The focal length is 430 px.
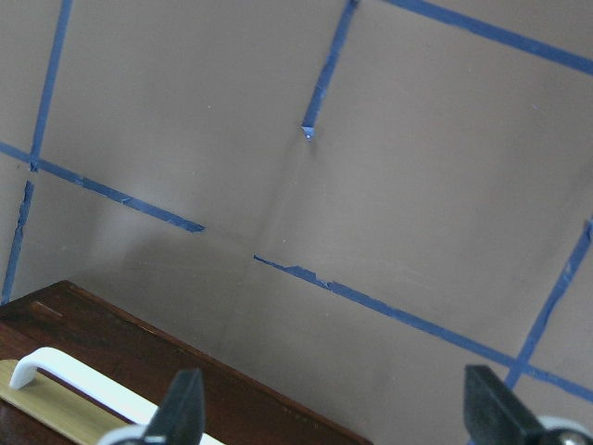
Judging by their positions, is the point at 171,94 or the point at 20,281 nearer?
the point at 171,94

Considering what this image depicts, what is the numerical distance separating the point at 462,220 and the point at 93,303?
1.152 ft

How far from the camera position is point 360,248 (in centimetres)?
37.7

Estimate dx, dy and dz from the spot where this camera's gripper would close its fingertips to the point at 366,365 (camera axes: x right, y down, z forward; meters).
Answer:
(0.051, 0.074, 0.235)

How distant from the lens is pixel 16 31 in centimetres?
40.0

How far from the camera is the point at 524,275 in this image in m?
0.36

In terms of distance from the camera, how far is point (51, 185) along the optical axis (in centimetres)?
42.2

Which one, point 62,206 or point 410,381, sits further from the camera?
point 62,206

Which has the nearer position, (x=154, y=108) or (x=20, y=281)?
(x=154, y=108)

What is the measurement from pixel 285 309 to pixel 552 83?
0.942 feet

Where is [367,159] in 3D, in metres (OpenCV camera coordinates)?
(0.058, -0.053, 0.363)

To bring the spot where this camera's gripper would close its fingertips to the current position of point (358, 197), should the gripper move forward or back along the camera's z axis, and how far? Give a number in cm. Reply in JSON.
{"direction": "forward", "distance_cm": 21.0}

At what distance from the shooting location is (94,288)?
0.43 m

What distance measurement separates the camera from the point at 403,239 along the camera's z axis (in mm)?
369

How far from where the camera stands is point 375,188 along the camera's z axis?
366 millimetres

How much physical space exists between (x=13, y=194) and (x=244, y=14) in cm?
29.1

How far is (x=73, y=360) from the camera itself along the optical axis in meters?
0.27

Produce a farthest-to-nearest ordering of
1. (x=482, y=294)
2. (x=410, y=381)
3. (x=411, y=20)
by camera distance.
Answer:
(x=410, y=381) > (x=482, y=294) > (x=411, y=20)

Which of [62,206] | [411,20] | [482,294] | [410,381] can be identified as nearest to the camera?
[411,20]

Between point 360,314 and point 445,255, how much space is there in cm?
9.1

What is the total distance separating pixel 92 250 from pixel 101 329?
0.08 meters

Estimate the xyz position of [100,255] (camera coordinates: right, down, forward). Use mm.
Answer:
(-195, 32, 426)

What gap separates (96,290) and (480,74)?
1.322 ft

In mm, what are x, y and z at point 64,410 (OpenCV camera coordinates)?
(-147, 118, 269)

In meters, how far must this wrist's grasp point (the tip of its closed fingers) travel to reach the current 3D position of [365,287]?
0.23

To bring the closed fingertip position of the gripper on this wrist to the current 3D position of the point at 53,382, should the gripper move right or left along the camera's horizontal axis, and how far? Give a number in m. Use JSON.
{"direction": "left", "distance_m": 0.174}

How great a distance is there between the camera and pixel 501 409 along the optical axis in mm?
117
